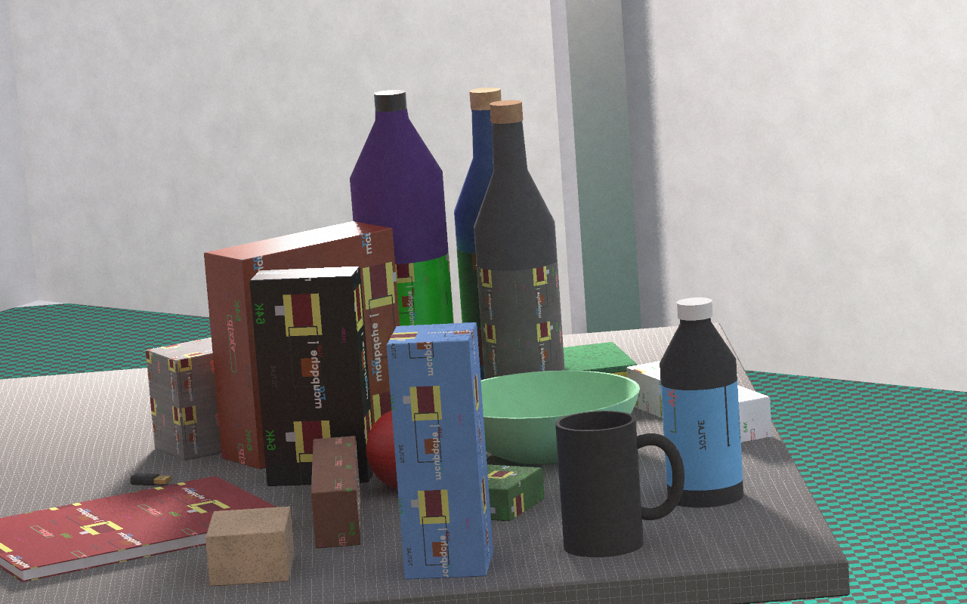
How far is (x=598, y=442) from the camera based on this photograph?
2735 millimetres

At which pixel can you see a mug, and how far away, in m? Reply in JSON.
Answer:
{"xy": [607, 482], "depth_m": 2.743}

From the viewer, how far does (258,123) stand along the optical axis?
7062 mm

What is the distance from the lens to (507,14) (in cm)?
661.6

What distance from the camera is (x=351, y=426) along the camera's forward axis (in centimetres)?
302.2

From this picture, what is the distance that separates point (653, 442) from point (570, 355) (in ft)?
1.76

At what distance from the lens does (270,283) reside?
3003 millimetres

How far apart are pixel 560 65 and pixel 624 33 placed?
0.527ft

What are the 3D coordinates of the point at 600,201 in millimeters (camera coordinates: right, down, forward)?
(212, -182, 6150)

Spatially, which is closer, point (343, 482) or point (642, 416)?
point (343, 482)

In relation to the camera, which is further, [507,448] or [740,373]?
[740,373]

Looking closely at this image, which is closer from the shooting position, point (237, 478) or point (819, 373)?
point (237, 478)

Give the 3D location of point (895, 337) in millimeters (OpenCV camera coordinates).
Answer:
(753, 64, 6237)

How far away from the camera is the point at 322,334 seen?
9.865 feet

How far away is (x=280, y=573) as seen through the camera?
2.75m

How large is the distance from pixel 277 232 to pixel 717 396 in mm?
4286

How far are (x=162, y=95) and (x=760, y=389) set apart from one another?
1616mm

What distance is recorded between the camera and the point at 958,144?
6.07 metres
